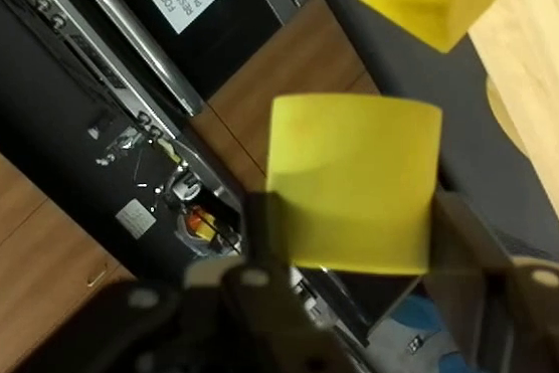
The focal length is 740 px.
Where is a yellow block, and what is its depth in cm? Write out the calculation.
Location: (354, 173)
Edge pixels: (343, 273), (358, 95)
Span in pixels = √((358 − 343)² + (273 − 95)²) = 179 px
Actual span ≈ 3.8 cm
Depth = focal length × actual span / span in pixels = 740 × 3.8 / 179 = 15.7 cm
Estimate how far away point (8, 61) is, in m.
2.77
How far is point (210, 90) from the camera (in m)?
2.66
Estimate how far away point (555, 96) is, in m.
0.41
